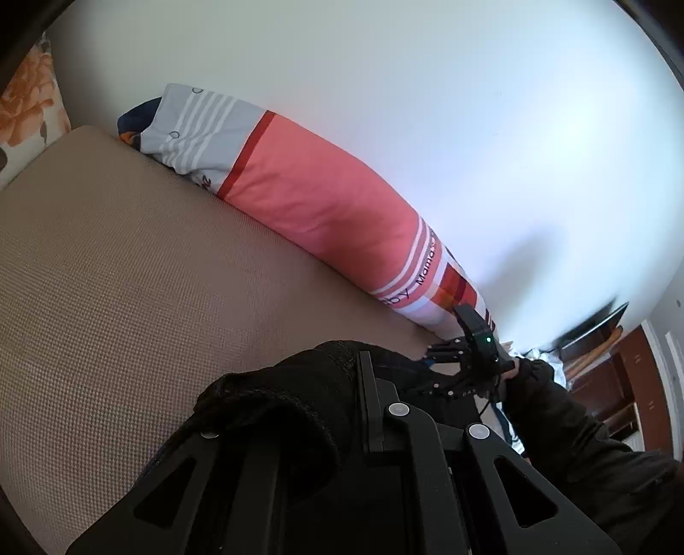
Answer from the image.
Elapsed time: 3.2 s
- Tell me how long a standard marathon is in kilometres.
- A standard marathon is 42.195 kilometres long.
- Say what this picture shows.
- A wide-angle view over a black gripper holding dark fabric shows a beige textured surface, a long pink and grey pillow against a pale wall, and a person's dark-sleeved arm with a black device at the right.
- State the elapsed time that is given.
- The elapsed time is 3.2 s.
- Camera-wise, the long pink striped pillow at (324, 205) or the spot at pixel (221, 326), which is closer? Answer in a sentence.
- In the comparison between the long pink striped pillow at (324, 205) and the spot at pixel (221, 326), the closer to the camera is the spot at pixel (221, 326).
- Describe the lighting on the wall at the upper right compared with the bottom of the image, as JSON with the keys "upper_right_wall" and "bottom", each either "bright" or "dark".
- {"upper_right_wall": "bright", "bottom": "dark"}
- Check which of the spot at pixel (260, 305) and the spot at pixel (557, 269) is farther from the camera. Answer in a sentence.
- In this photo, of the spot at pixel (260, 305) and the spot at pixel (557, 269), the more distant one is the spot at pixel (557, 269).
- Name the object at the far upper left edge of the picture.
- a floral-patterned pillow
